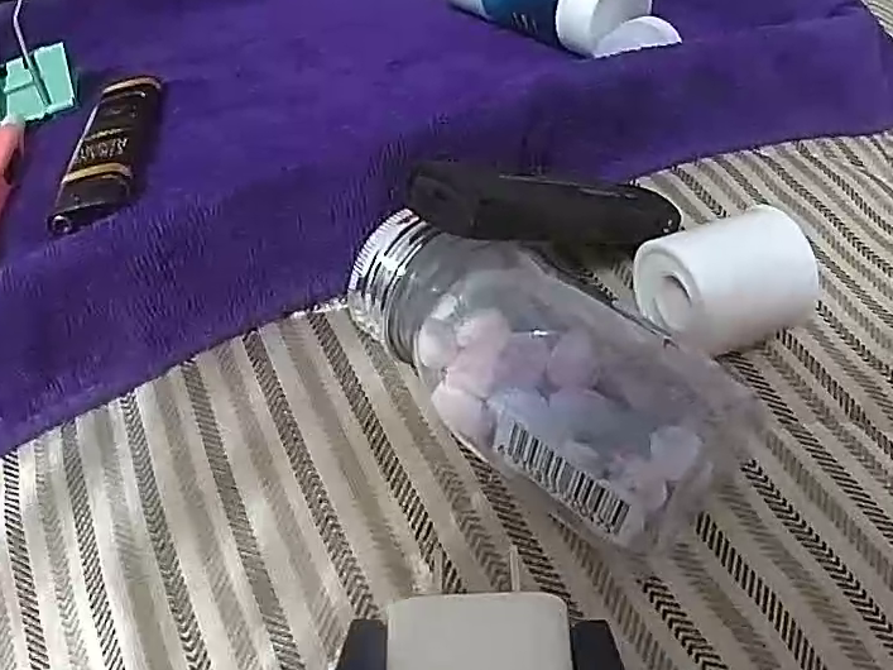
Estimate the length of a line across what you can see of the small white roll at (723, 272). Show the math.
True size ~ 2.7 cm
Edge pixels: (707, 223), (748, 347)
Size in the image = sqrt((748 - 707)**2 + (347 - 223)**2) = 131 px
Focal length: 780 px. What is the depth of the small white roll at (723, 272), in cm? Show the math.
Depth = focal length * true size / size in the image = 780 * 2.7 / 131 = 16.1 cm
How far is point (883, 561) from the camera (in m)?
0.134
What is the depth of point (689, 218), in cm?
19.6
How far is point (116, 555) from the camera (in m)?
0.140
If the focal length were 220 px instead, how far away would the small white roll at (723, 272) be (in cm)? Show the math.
Depth = focal length * true size / size in the image = 220 * 2.7 / 131 = 4.5 cm
